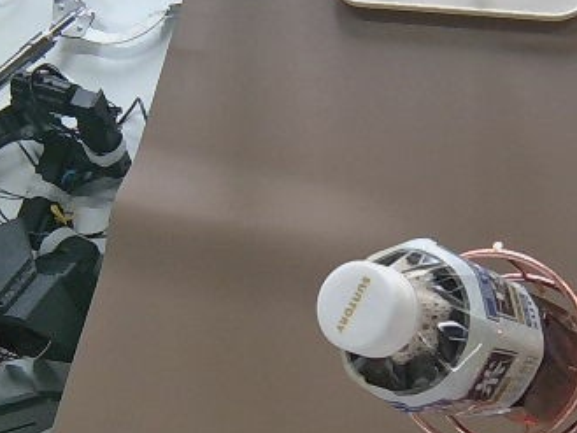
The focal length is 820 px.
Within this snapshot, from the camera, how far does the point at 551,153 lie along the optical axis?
0.609 meters

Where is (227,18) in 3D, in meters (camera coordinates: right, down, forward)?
(-0.052, -0.170, 0.726)

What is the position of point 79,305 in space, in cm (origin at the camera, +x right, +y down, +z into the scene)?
(-18.4, 8.0, 72.8)

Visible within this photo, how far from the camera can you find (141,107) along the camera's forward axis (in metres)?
0.840

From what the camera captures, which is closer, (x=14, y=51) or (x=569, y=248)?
(x=569, y=248)

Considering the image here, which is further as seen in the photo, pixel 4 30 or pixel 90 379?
pixel 4 30

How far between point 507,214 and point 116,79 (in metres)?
0.447

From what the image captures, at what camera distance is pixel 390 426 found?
23.34 inches

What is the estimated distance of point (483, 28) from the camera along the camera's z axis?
0.651m

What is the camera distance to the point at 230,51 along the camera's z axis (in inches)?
28.21

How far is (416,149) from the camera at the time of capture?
64.3cm

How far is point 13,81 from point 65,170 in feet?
0.338

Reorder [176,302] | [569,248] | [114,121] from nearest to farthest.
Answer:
[569,248]
[176,302]
[114,121]

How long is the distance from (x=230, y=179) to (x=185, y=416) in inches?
7.76

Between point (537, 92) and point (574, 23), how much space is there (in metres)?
0.060

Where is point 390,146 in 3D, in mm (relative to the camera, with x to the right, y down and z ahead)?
(81, -55, 650)

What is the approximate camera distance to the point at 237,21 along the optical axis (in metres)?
0.722

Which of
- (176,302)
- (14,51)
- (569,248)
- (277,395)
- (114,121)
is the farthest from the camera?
(14,51)

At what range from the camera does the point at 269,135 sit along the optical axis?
0.685 m

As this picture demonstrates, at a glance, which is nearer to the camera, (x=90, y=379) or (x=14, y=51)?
(x=90, y=379)

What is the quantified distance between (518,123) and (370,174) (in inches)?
4.68

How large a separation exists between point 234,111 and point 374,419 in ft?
0.930

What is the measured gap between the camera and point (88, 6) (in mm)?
903
